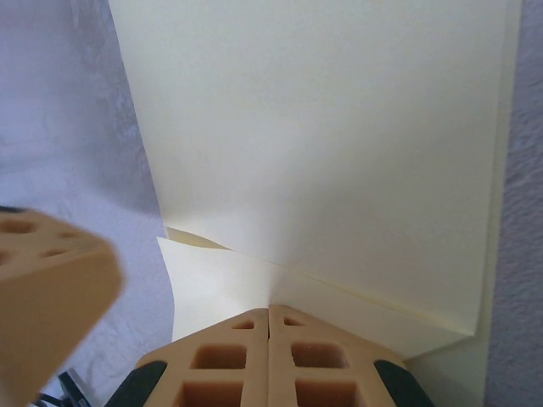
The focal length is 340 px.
**Question:** In this picture, how far from the camera is the spot at <447, 388> (metres)? Just the number.
**Answer:** 0.063

**Question:** What's the range from the camera to the spot at <103, 230> (metres)? Just the number.
**Answer:** 0.171

**Question:** Is the spot at <31, 164> less than 0.4 m away from where the picture was taken? Reply YES or NO.
**Answer:** YES

**Question:** The spot at <25, 235> farther than the spot at <277, 94> by (metres)? Just the number.
**Answer:** 0.020

